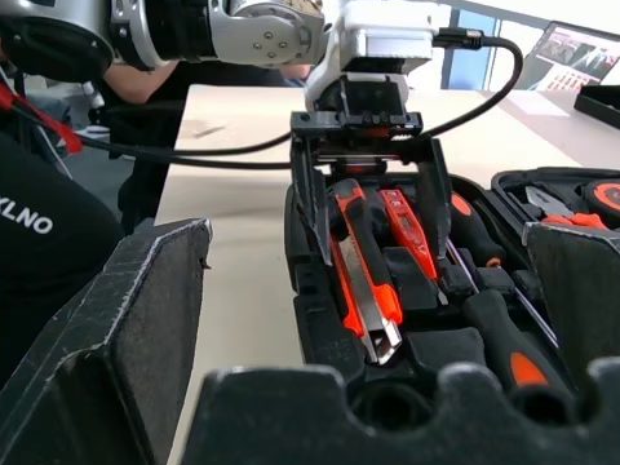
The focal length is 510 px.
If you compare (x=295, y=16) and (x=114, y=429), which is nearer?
(x=114, y=429)

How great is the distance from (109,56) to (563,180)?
0.340 metres

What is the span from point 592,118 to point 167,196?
0.536m

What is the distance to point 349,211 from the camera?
0.290 metres

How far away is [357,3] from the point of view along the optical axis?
10.24 inches

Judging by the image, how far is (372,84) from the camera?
0.288 m

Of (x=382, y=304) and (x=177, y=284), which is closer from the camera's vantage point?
(x=177, y=284)

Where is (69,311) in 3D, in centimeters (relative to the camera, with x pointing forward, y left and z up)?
(6.5, 2.9, -1.0)

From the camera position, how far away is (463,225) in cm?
31.9

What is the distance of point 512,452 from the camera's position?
0.139 ft

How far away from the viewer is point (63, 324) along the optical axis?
0.206ft

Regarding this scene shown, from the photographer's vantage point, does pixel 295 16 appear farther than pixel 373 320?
Yes

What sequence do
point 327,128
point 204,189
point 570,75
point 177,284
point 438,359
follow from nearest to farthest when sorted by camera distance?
point 177,284 < point 438,359 < point 327,128 < point 204,189 < point 570,75

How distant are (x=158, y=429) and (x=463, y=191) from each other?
12.97 inches

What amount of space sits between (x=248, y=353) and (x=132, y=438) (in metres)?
0.190

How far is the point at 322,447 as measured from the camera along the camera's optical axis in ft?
0.144

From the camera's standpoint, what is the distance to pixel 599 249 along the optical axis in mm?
77

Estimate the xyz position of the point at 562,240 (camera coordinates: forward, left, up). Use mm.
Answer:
(90, -45, -1)

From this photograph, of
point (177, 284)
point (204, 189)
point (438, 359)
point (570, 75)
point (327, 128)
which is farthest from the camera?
point (570, 75)

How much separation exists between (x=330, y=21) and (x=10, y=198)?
1.327ft

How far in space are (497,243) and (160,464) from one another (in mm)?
276

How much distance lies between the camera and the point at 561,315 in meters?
0.090

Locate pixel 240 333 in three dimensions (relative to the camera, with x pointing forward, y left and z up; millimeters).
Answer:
(265, 34, -51)
